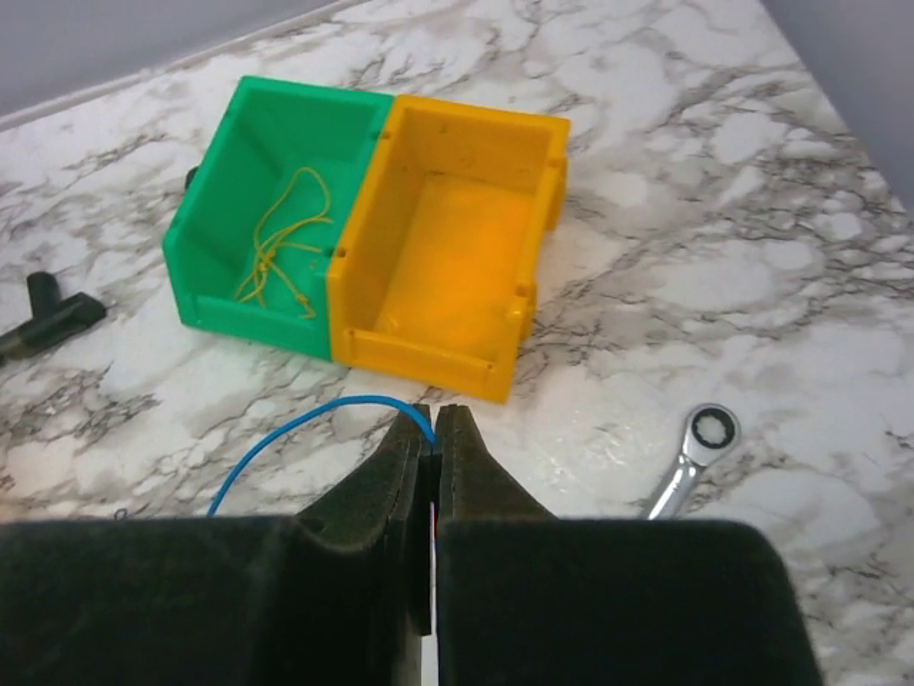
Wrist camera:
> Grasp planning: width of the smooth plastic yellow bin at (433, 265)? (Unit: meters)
about 0.118 m
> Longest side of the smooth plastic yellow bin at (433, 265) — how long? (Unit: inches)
about 7.2 in
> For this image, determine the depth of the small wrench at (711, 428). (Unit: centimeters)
about 35.2 cm
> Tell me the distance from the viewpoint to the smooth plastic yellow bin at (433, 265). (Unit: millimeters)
about 417 mm
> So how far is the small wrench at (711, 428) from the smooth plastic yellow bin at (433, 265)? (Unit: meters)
about 0.221 m
